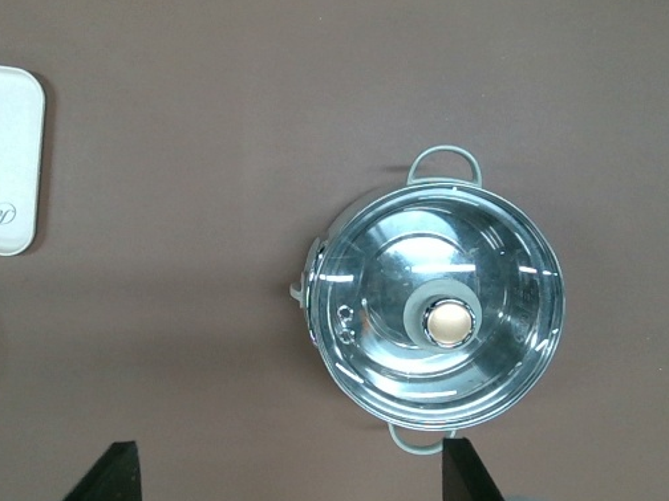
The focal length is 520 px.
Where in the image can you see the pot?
(416, 353)

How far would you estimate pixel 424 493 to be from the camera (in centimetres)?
63.3

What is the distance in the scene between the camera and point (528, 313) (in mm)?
528

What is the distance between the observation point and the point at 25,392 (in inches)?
24.67

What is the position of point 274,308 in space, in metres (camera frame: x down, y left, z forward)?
(0.069, 0.073, 0.615)

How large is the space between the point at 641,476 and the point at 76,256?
74.3cm

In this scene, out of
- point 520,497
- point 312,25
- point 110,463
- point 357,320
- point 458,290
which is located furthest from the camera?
point 520,497

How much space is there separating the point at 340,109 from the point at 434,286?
0.255m

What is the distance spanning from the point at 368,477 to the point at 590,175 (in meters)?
0.450

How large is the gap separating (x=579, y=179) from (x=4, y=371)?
2.409 feet

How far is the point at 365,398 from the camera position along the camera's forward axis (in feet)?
1.664

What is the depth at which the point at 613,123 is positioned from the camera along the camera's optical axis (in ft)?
1.951

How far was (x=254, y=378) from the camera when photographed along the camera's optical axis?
623 mm

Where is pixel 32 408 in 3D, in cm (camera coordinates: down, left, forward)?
(19.9, 37.9, 62.8)

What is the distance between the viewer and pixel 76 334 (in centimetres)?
62.0

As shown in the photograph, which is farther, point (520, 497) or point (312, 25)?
point (520, 497)

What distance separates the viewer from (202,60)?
0.591m

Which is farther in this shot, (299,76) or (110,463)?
(299,76)
